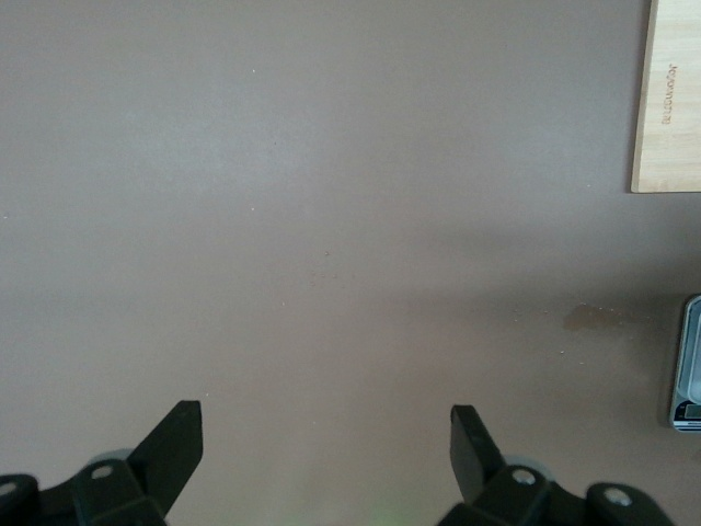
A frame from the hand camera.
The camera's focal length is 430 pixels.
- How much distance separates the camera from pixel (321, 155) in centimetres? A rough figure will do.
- 56 cm
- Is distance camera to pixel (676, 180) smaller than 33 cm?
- no
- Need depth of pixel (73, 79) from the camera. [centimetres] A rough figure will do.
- 55 cm
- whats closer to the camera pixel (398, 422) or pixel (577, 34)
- pixel (577, 34)
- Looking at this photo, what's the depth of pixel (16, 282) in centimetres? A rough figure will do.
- 60 cm
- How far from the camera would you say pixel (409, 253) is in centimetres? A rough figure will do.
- 58 cm
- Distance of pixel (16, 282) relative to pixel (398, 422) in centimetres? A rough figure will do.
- 59 cm
